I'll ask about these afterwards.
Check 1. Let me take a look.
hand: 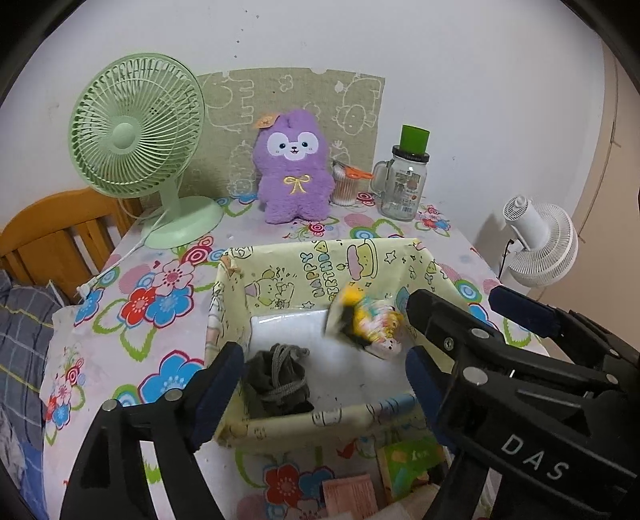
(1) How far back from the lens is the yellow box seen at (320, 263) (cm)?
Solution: 22.7 cm
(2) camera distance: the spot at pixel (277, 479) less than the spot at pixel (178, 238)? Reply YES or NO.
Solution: YES
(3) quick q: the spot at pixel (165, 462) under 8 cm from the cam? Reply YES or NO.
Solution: YES
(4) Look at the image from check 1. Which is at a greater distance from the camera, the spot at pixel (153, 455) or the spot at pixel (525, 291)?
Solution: the spot at pixel (525, 291)
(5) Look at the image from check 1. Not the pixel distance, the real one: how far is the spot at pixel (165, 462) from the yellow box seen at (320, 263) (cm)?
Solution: 20.0 cm
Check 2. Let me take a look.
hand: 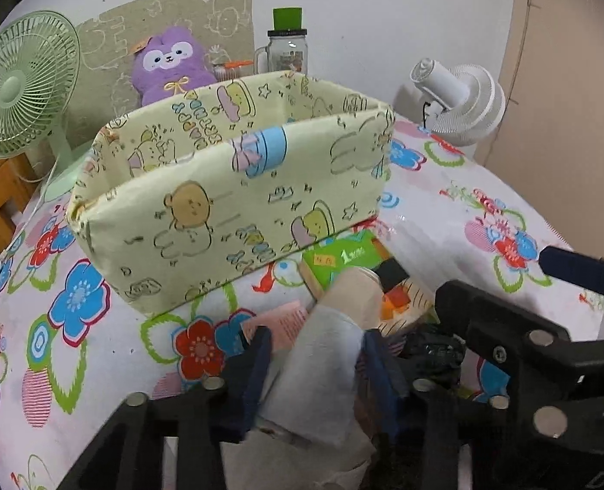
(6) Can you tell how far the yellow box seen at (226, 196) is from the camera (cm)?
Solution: 11.9 cm
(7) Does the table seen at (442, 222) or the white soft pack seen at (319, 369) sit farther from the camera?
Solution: the table
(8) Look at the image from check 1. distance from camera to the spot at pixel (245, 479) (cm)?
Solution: 14.6 cm
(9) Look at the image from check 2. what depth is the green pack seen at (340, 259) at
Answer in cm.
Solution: 16.0 cm
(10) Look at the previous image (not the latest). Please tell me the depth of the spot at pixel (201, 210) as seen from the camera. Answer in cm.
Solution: 40.7 cm
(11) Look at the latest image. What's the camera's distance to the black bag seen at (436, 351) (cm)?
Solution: 11.3 cm
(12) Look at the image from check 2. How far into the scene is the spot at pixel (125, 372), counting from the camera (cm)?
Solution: 13.1 cm
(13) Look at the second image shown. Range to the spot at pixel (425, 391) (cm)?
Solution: 6.4 cm
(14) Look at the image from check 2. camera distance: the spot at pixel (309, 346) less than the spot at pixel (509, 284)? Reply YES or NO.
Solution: YES
